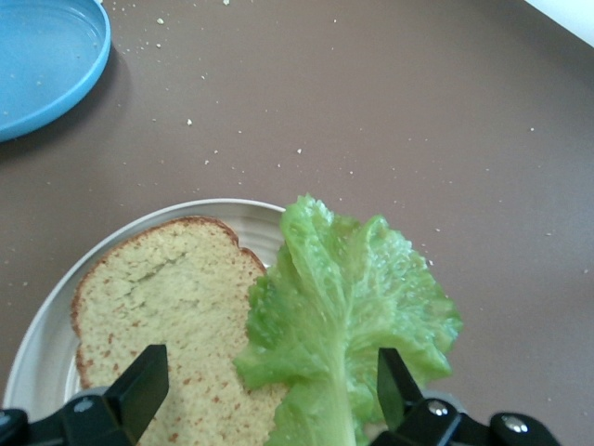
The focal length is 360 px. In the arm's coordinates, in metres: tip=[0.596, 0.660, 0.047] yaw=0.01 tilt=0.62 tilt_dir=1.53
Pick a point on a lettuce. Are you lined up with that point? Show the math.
Lettuce: pixel (347, 292)
Where the gripper would land if lowered straight down: (276, 359)
Error right in the image ≈ 0.035 m
Error up in the image ≈ 0.030 m
Image right, in the arm's axes = (cos(yaw), sin(yaw)) = (cos(0.01), sin(0.01)) = (1.000, 0.010)
Image up, in the arm's axes = (-sin(yaw), cos(yaw)) = (-0.010, 1.000)
Move = error right × image right + error up × image up = 0.035 × (1.000, 0.010) + 0.030 × (-0.010, 1.000) = (0.035, 0.030) m
Target = tip + move = (0.596, 0.660) + (0.035, 0.030) = (0.631, 0.690) m
Distance to move = √(0.035² + 0.030²) = 0.046 m
Lined up (within 0.02 m)? 0.046 ≥ 0.02, so no
